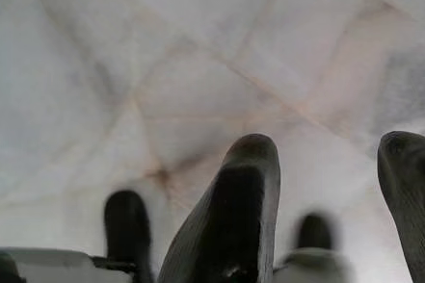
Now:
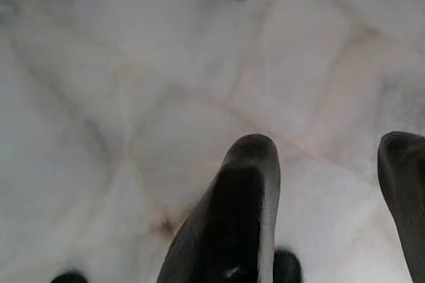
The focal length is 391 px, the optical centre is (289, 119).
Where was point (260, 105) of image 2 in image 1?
[266, 66]
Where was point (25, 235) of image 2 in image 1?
[27, 167]
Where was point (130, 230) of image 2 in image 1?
[126, 174]
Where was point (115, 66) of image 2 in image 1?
[128, 15]
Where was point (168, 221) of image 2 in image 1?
[164, 170]
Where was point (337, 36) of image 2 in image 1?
[351, 5]
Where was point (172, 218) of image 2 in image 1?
[169, 167]
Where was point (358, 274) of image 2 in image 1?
[345, 242]
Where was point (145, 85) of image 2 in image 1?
[155, 35]
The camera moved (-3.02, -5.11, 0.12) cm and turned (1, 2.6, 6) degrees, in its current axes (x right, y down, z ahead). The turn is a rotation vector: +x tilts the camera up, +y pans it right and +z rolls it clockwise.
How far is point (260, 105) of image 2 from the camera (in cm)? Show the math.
In image 1: (266, 66)
Lens distortion: small
With the camera's turn undone = (266, 66) rotated by (-1, -2.6, -6) degrees = (243, 76)
Disparity in y = 76 - 105 = -29 px
Pixels from centre = 76 - 119 = -43 px
Depth = (focal length * move down - pixels from centre * move ahead) / disparity = (391 * (-5.11) - (-43) * 0.12) / (-29) = (-1998.01 - (-5.16)) / (-29) = -1992.85 / (-29) = 68.7 cm
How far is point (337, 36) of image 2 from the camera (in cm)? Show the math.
In image 1: (351, 5)
Lens distortion: small
With the camera's turn undone = (351, 5) rotated by (-1, -2.6, -6) degrees = (321, 8)
Disparity in y = 8 - 36 = -28 px
Pixels from centre = 8 - 119 = -111 px
Depth = (focal length * move down - pixels from centre * move ahead) / disparity = (391 * (-5.11) - (-111) * 0.12) / (-28) = (-1998.01 - (-13.32)) / (-28) = -1984.69 / (-28) = 70.9 cm
